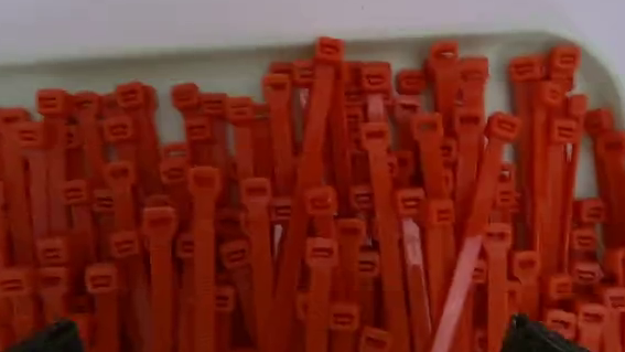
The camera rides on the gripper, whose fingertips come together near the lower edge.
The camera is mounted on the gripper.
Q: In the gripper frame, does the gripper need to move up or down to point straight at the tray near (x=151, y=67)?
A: up
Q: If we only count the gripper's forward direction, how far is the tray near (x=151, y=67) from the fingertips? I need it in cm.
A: 8.2
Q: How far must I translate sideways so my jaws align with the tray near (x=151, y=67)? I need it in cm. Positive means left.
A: 4.9
